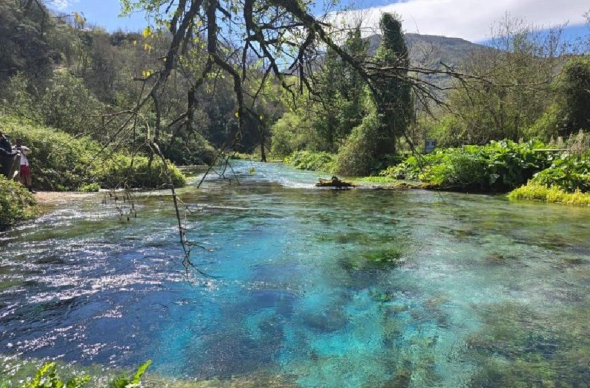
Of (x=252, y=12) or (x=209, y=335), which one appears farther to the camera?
(x=209, y=335)

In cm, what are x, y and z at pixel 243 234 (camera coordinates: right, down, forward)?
(-114, 90, 934)

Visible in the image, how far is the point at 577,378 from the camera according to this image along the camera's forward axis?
377 cm

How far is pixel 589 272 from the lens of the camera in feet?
21.6

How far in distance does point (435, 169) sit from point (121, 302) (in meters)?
14.8

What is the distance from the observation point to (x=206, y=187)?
1912 centimetres

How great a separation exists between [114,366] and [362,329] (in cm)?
261

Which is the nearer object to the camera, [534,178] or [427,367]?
[427,367]

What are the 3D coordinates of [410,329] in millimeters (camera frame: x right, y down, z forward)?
(1320, 1541, 4820)

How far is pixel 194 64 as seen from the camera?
471 centimetres

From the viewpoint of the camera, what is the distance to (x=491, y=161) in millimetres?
16922

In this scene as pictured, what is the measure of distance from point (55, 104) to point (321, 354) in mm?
24409

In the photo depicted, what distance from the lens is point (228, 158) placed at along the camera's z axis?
2.86m

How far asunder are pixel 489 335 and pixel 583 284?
250 centimetres

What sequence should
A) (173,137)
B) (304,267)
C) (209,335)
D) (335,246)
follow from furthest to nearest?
(335,246) → (304,267) → (209,335) → (173,137)

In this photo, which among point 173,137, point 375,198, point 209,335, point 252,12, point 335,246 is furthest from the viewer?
point 375,198

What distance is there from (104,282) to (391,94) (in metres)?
4.97

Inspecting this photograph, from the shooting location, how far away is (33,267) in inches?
267

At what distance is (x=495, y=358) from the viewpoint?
4.15 meters

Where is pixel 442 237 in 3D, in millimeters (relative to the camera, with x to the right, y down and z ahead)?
(3157, 928, 9062)

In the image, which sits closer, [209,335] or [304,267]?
[209,335]

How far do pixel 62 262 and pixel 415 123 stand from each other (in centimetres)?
632

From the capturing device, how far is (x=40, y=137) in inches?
672
